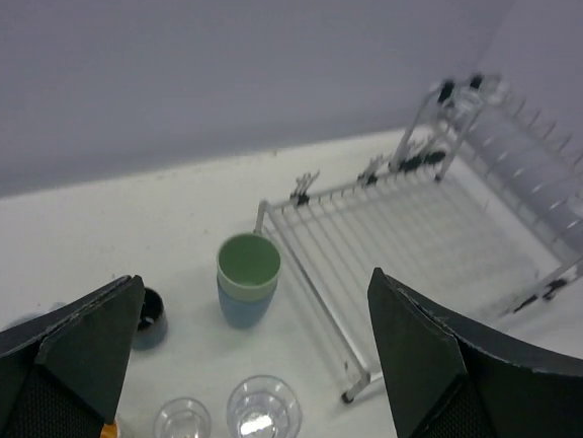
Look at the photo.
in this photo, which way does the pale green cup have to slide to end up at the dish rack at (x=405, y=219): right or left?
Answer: Right
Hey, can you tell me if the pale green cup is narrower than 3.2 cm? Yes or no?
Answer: No
